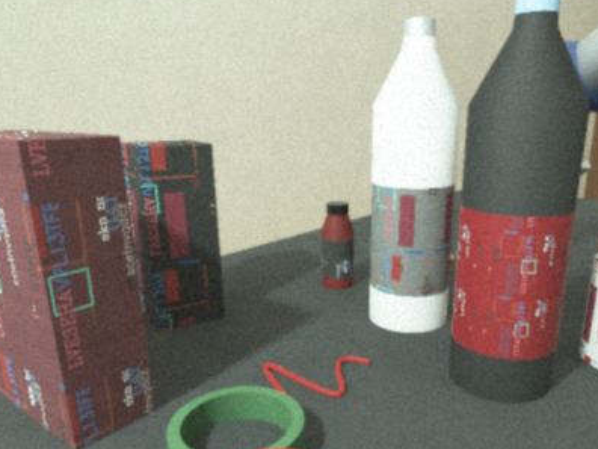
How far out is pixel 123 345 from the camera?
1.235ft

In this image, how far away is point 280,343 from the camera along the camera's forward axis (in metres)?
0.51

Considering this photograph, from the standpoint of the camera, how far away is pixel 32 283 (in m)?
0.34

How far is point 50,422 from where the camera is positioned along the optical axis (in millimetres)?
378

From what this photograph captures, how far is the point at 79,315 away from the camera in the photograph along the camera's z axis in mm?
350

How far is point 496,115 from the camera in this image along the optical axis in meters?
0.36

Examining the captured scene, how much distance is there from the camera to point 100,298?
36.0 cm

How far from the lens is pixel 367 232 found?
3.198 ft

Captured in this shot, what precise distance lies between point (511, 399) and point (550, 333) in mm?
63

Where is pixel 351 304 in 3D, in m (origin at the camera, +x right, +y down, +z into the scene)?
(0.065, 0.099, 0.613)

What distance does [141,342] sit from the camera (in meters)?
0.39

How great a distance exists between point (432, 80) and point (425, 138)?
0.177 ft

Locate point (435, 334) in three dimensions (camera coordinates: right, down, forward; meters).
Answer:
(0.146, 0.117, 0.521)

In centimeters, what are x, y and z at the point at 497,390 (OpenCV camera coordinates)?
(16.2, 13.5, 39.1)
